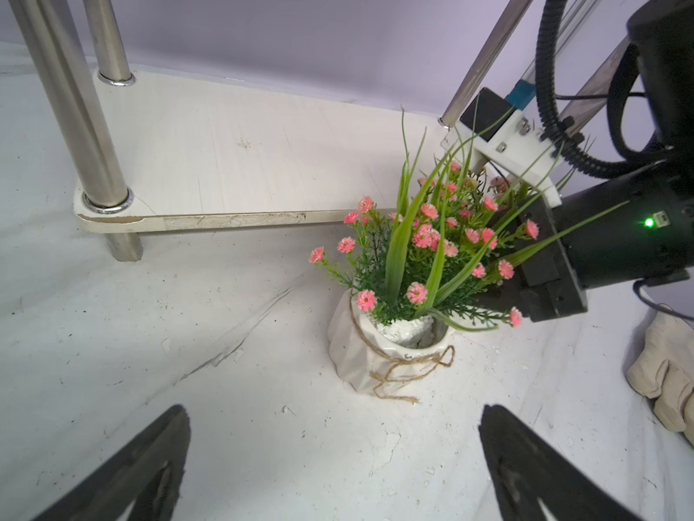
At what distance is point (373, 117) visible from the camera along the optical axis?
0.43 metres

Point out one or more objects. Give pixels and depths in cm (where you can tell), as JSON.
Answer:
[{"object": "pale glove", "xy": [689, 388]}, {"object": "pink plant", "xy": [381, 355], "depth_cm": 22.8}]

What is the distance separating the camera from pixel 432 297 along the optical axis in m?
0.18

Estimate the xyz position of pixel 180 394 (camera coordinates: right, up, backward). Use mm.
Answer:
(-124, -93, -216)

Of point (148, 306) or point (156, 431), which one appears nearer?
point (156, 431)

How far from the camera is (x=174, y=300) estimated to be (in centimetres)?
25.2

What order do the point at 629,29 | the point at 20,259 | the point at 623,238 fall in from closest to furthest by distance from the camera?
1. the point at 629,29
2. the point at 623,238
3. the point at 20,259

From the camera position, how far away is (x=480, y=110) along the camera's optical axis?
20.4 cm

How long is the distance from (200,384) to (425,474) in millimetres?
194

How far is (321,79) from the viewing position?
56.9cm

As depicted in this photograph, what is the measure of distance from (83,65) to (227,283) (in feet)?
0.57

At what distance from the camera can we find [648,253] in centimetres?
15.7

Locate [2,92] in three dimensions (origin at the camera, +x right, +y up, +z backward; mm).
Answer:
(-382, 174, -312)

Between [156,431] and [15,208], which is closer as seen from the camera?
[156,431]

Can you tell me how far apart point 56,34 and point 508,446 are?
0.781ft

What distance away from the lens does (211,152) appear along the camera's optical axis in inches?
10.81

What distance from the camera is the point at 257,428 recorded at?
221 millimetres

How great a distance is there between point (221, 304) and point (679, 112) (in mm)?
312
